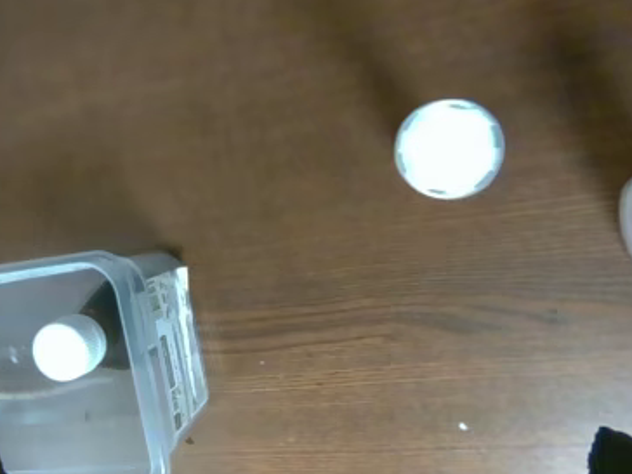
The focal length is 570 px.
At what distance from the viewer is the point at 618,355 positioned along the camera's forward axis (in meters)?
0.331

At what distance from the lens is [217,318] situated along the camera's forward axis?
371 millimetres

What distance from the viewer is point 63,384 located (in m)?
0.394

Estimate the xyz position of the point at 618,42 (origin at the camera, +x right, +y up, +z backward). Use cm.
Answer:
(16.2, 10.4, -31.9)

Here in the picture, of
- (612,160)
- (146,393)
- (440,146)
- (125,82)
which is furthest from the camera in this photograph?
(125,82)

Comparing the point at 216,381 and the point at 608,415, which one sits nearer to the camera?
the point at 608,415

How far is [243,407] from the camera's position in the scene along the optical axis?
37.3cm

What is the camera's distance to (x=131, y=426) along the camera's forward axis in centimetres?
38.8

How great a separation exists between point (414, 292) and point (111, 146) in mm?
220

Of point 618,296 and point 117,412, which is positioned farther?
point 117,412

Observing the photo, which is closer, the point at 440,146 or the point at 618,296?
the point at 440,146

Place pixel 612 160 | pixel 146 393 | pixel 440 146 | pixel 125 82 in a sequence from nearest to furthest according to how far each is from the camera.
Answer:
pixel 440 146, pixel 146 393, pixel 612 160, pixel 125 82

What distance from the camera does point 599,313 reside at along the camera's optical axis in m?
0.331

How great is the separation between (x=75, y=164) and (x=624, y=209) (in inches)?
13.34

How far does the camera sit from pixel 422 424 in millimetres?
354

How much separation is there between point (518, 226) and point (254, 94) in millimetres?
177

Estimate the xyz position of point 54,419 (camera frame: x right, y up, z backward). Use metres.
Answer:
(-0.194, -0.135, -0.398)

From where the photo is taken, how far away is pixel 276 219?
14.10 inches

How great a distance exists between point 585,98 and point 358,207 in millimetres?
138

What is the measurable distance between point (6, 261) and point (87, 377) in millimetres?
104

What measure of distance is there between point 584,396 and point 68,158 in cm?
36.2

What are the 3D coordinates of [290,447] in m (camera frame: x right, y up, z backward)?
(-0.017, -0.140, -0.370)

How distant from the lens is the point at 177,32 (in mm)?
359
